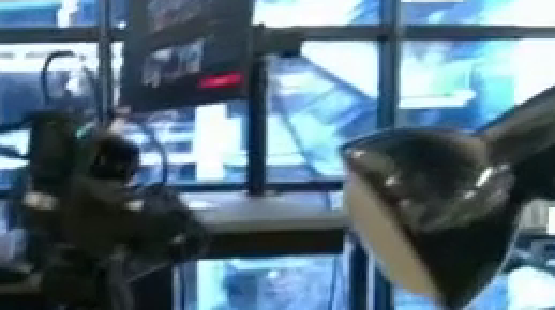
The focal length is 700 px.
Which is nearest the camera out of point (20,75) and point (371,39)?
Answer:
Point (20,75)
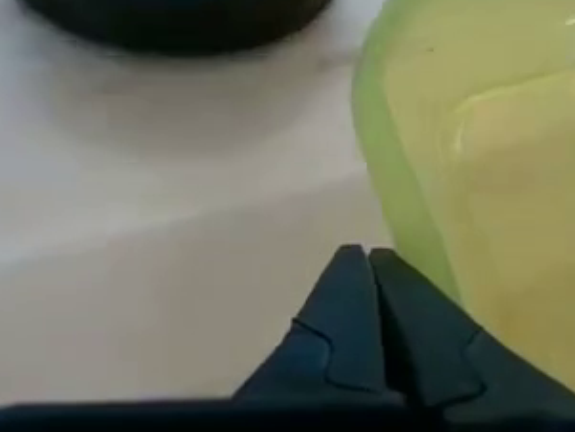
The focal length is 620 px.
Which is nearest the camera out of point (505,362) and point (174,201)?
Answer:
Point (505,362)
